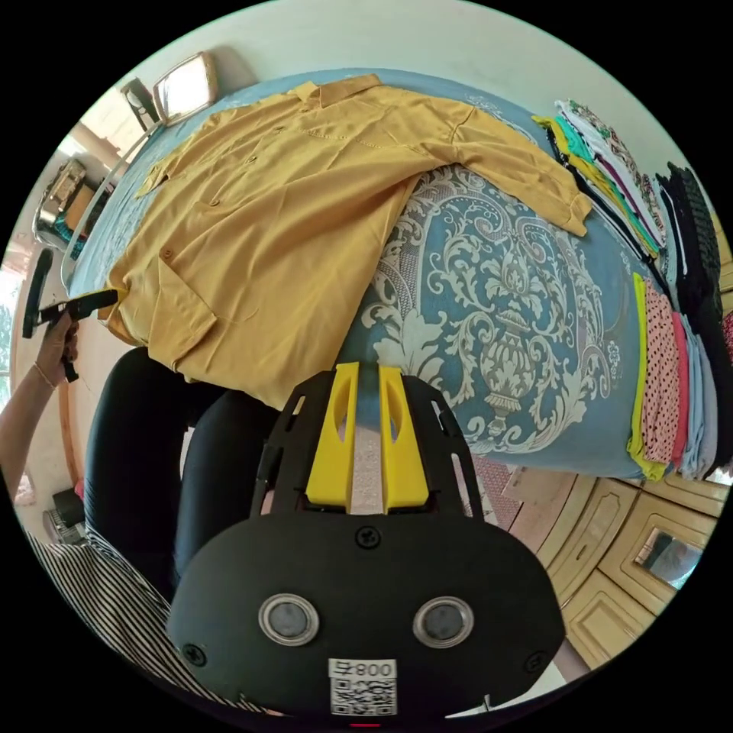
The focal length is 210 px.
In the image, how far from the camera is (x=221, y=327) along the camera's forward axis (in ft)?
0.758

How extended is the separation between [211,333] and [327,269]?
171 mm

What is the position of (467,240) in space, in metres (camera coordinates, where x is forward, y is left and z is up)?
(0.242, -0.135, 0.179)

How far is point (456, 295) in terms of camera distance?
9.29 inches

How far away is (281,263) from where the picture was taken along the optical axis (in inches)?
9.32

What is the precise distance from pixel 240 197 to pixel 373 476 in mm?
1012

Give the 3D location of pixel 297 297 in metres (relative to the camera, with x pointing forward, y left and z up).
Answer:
(0.231, 0.084, 0.085)

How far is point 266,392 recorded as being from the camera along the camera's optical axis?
233mm

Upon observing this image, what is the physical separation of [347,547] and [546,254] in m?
0.420

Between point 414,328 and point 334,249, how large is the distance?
14.1 centimetres

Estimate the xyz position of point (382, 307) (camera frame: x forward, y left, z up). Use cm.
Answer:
(23.6, -1.6, 7.2)

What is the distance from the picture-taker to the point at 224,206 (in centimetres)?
25.2

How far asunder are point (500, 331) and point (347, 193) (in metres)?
0.277

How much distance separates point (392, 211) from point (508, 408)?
0.967ft

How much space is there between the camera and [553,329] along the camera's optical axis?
0.227m

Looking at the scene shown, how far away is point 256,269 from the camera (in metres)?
0.238

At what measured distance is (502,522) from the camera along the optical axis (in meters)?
0.845

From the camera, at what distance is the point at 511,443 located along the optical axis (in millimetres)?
234
